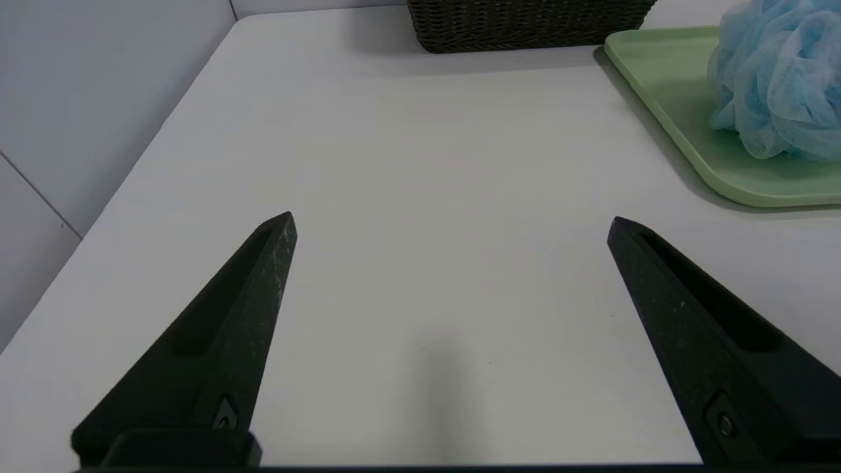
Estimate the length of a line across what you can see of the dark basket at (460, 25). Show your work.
Actual size ≈ 23.4 cm
Opposite edges: (414, 26), (638, 26)
Apparent size = 638 - 414 = 224 px
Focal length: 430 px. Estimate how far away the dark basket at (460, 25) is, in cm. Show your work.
Depth = focal length · actual size / apparent size = 430 · 23.4 / 224 = 44.9 cm
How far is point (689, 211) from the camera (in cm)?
27.3
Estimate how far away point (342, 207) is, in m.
0.291
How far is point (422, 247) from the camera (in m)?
0.262
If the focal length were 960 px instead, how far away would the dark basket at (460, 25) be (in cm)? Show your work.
Depth = focal length · actual size / apparent size = 960 · 23.4 / 224 = 100.3 cm
